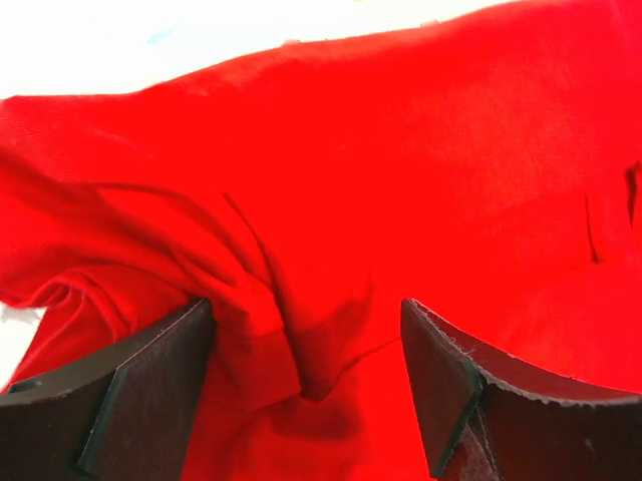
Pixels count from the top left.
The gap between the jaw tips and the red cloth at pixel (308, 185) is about 52 mm.
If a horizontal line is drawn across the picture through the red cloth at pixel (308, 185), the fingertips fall below it.
